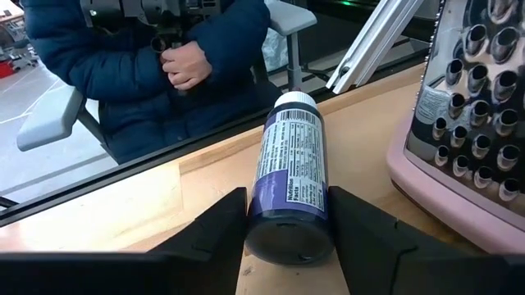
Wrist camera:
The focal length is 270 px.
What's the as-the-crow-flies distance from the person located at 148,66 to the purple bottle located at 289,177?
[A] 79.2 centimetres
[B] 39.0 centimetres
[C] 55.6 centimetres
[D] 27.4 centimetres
C
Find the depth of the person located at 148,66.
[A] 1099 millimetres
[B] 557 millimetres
B
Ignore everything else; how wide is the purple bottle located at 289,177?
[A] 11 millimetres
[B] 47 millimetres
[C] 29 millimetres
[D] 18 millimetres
C
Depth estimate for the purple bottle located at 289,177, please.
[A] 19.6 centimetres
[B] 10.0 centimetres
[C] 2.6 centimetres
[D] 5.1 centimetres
B
